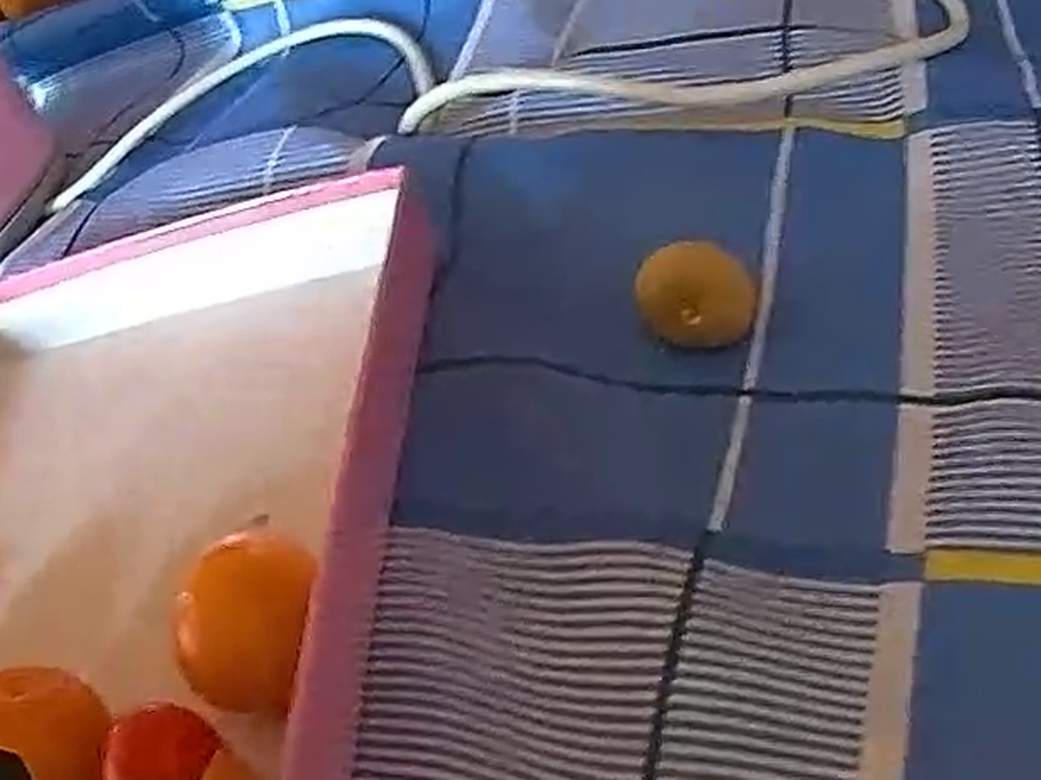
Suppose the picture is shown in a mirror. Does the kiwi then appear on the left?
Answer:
yes
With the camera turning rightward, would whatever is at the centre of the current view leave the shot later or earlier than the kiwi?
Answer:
earlier
